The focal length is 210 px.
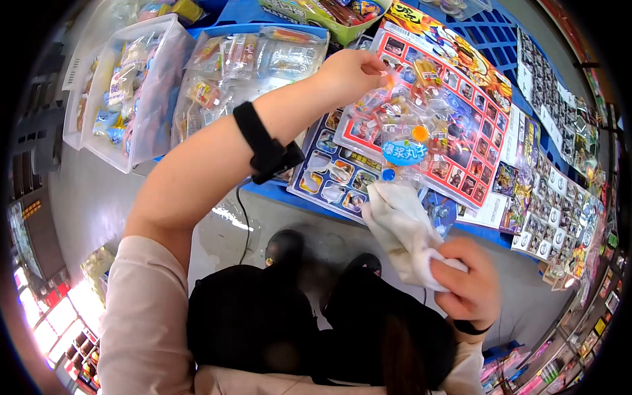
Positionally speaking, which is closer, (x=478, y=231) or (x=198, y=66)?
(x=198, y=66)

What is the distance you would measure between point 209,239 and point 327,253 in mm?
372

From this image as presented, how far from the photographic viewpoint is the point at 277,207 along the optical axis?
1.789ft

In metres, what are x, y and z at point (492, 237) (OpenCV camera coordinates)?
(0.482, 0.105, 0.395)

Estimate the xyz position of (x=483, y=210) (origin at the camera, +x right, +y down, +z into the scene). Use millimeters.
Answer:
(411, 29, 377)

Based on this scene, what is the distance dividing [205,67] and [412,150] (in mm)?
389

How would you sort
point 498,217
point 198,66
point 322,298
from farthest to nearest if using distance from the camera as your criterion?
1. point 322,298
2. point 498,217
3. point 198,66

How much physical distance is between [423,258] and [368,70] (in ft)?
0.820

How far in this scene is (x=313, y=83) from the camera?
0.179 meters

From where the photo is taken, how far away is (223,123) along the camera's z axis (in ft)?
0.533

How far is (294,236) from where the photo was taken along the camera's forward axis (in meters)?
0.530

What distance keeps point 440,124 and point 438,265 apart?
259mm

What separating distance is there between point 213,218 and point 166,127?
31.4cm

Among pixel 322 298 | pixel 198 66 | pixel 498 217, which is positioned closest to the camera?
pixel 198 66

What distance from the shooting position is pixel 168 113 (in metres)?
0.308

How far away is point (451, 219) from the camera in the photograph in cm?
37.5

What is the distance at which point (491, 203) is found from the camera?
1.216 ft

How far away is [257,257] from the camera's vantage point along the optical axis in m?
0.583

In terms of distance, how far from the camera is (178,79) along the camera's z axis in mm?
287

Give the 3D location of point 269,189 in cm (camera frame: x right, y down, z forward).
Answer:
(-8.8, -1.5, 38.6)

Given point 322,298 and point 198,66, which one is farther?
point 322,298

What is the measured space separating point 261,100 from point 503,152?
0.532 metres

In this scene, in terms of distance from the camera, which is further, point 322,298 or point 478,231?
point 322,298
